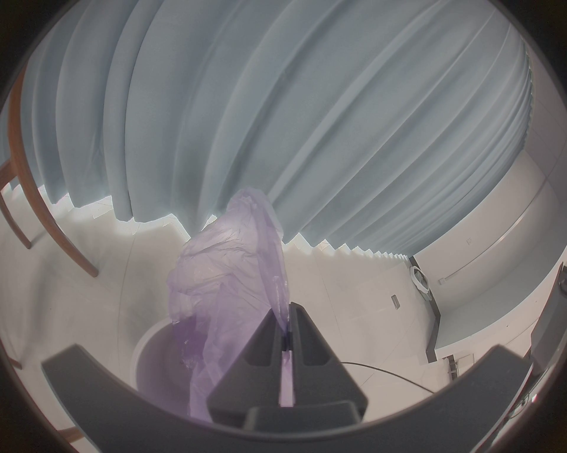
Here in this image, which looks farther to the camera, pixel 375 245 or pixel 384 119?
pixel 375 245

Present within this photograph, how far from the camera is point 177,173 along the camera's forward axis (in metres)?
0.351

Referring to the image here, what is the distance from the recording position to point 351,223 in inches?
29.49

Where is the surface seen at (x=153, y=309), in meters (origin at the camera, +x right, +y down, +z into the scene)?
(-0.352, 0.223, 0.298)

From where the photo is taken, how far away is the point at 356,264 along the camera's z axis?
0.959 metres

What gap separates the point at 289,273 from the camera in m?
0.647

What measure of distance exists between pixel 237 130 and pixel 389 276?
1.500m

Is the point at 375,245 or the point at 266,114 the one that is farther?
the point at 375,245

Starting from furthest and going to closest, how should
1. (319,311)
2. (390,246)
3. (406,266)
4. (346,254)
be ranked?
(406,266)
(390,246)
(346,254)
(319,311)

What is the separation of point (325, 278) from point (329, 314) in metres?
0.183

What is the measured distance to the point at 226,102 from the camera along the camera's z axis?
0.673ft

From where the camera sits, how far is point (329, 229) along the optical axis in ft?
2.216

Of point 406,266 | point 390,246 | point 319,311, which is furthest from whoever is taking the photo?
point 406,266

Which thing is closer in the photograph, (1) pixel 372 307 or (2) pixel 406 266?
(1) pixel 372 307

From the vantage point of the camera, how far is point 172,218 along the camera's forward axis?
47.5 centimetres

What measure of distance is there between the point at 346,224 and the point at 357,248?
0.462 metres

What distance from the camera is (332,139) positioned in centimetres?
40.3

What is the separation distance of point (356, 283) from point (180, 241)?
927 millimetres

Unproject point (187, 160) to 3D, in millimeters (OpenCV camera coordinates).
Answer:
(-237, -163, 317)

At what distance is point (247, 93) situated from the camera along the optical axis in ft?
0.747

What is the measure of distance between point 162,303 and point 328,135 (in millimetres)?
675

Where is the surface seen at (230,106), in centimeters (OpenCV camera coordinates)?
(-9.1, -20.5, 20.9)

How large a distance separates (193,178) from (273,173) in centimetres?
20.3
